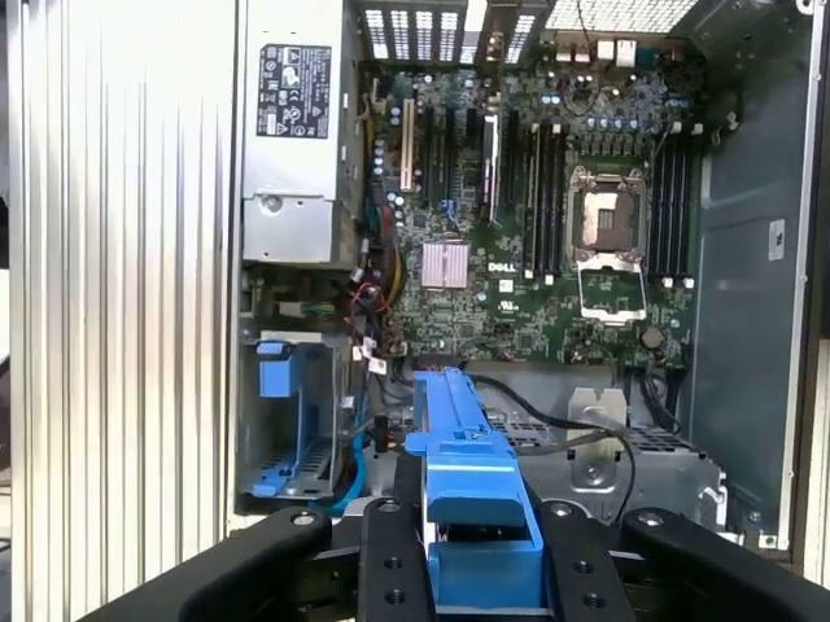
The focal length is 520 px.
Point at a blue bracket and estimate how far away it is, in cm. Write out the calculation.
Position in the image: (474, 476)
Edge pixels: (427, 500), (523, 482)
Apparent size = √((523 - 427)² + (500 - 482)²) = 98 px
True size ≈ 2.0 cm
Distance from the camera = focal length × true size / apparent size = 520 × 2.0 / 98 = 10.6 cm
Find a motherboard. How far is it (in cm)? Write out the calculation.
Position in the image: (537, 191)
Edge pixels: (527, 360), (539, 60)
Apparent size = √((539 - 527)² + (360 - 60)²) = 300 px
True size ≈ 29.5 cm
Distance from the camera = focal length × true size / apparent size = 520 × 29.5 / 300 = 51.1 cm
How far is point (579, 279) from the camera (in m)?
0.484
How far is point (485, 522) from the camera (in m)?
0.098
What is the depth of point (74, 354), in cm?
54.2
